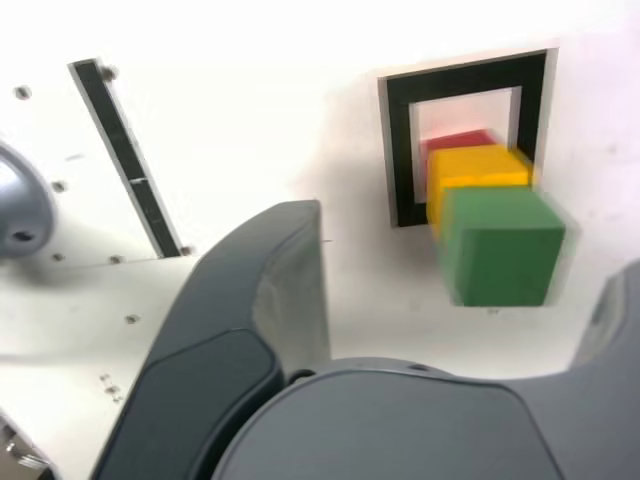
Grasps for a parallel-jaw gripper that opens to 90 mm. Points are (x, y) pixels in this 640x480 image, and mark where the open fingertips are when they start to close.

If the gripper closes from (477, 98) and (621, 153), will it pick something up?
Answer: No

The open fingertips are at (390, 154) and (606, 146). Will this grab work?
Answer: No

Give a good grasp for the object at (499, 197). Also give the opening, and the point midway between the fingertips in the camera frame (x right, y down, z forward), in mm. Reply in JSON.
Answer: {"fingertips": [[435, 282], [541, 175]], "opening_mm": 69, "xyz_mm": [78, -3, 182]}

